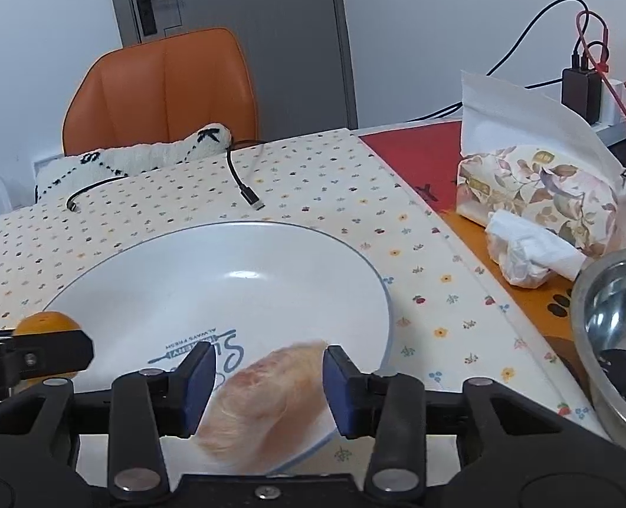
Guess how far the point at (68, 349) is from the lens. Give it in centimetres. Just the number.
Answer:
14.5
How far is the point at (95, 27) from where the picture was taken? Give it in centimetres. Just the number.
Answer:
135.5
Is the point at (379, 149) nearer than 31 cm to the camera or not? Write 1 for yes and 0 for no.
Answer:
0
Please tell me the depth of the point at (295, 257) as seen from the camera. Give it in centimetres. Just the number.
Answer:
27.9
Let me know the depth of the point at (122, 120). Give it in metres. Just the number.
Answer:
0.894
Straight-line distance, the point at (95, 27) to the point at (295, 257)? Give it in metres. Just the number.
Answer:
1.589
